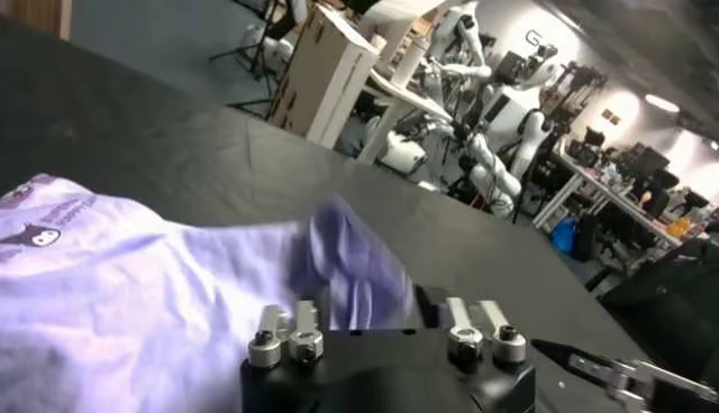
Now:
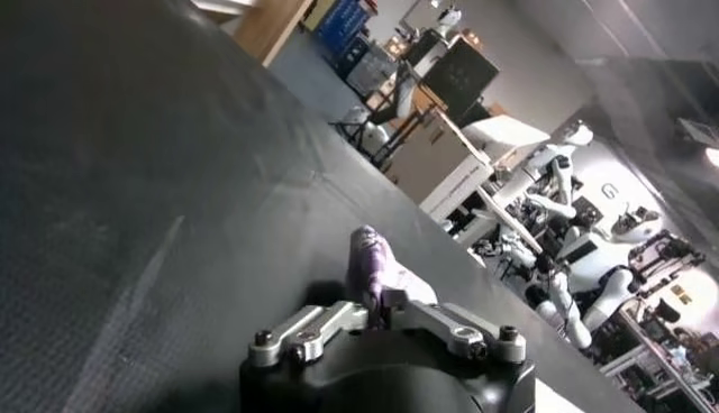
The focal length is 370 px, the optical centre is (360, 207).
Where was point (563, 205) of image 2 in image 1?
[479, 67]
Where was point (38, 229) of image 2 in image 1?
out of view
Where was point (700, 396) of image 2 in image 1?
[626, 201]
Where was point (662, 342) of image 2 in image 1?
[594, 165]
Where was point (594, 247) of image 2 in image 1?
[508, 99]
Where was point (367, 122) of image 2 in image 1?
[266, 40]
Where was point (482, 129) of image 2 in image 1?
[379, 11]
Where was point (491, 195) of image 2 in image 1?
[389, 79]
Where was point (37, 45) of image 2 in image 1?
out of view
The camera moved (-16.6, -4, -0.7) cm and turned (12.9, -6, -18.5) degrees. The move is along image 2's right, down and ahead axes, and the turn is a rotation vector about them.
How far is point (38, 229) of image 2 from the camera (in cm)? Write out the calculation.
In image 1: out of view, so can't triangulate
Depth ≈ 15.2 cm
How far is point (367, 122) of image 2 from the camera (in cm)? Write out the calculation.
In image 1: (266, 40)
Lens distortion: small
Without the rotation = (266, 40) rotated by (-12.9, 6, 18.5) degrees = (351, 120)
Shift in x = 351 - 367 = -16 px
Pixels from centre = 351 - 360 = -9 px
Depth = (focal length · move right - pixels from centre · move ahead) / shift = (370 · (-16.6) - (-9) · (-0.7)) / (-16) = (-6142 - 6.3) / (-16) = -6148.3 / (-16) = 384.3 cm
